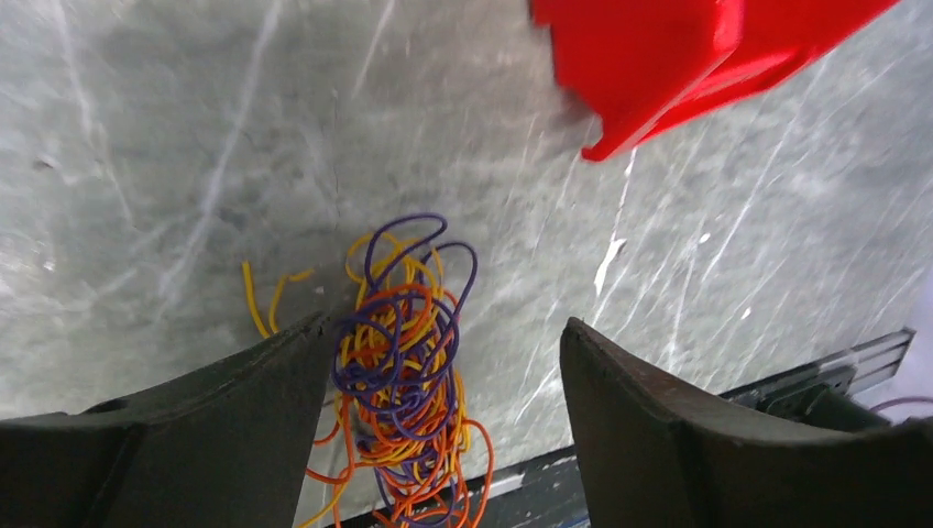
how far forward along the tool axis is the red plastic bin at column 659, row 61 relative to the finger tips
5.6 cm from the fingertips.
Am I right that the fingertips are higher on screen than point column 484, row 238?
No.
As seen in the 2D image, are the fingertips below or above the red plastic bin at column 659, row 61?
In the 2D image, the fingertips are below the red plastic bin at column 659, row 61.
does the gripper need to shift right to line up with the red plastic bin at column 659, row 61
Yes.
